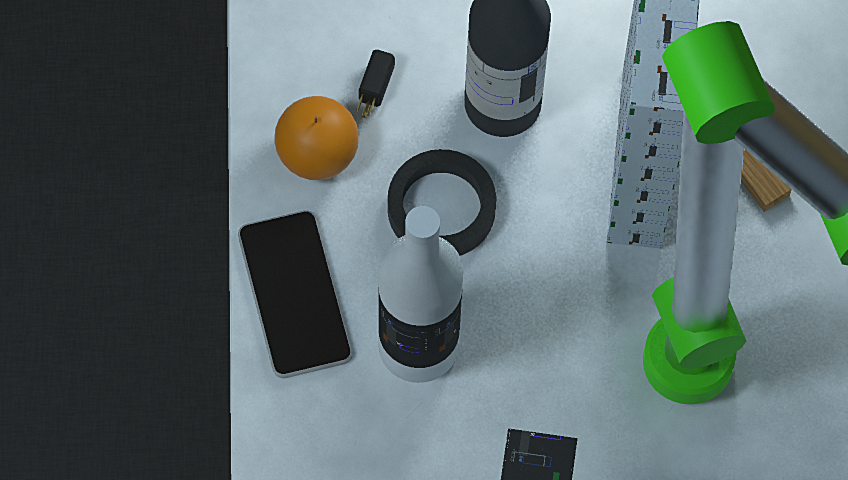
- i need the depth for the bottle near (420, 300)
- 9.7 feet.
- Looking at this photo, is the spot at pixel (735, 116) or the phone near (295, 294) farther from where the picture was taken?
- The phone near (295, 294).
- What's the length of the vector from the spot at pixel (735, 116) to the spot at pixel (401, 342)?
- 2.0 feet.
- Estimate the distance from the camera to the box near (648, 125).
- 9.6 feet.
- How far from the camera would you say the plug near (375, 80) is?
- 10.6 feet.
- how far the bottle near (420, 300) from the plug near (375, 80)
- 1.1 feet.
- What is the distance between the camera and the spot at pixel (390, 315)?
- 9.8 feet.
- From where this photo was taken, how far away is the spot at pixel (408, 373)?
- 10.2 feet.
